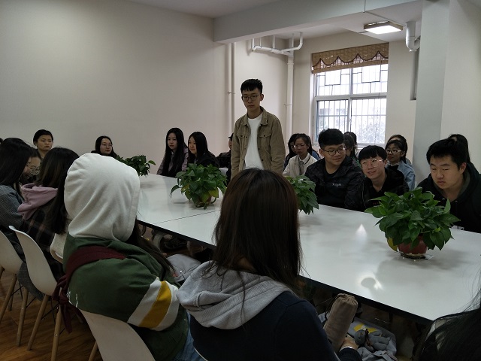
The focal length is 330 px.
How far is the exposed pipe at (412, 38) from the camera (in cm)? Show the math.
Opposite edges: (412, 21), (412, 51)
Real size ≈ 39.5 cm
Apparent size = 51 - 21 = 30 px
Depth = focal length × real size / apparent size = 330 × 39.5 / 30 = 434.5 cm
